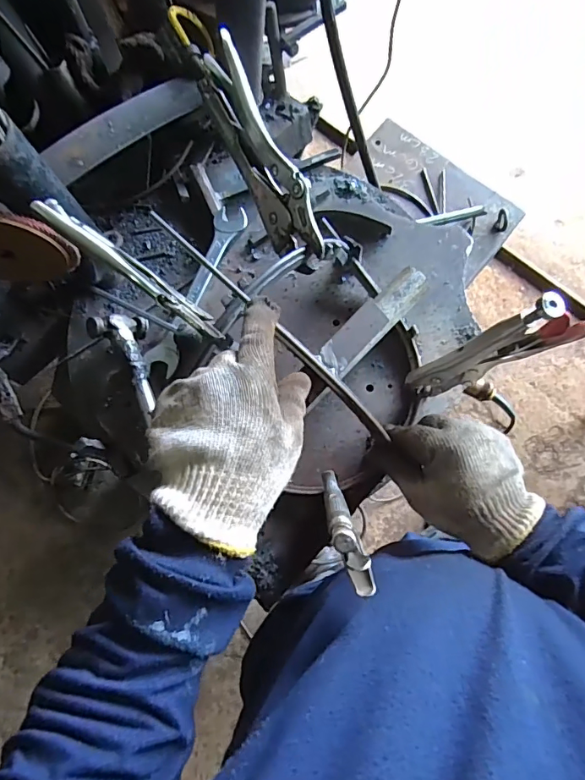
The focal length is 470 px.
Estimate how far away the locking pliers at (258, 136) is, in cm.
42.3
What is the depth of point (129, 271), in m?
0.37
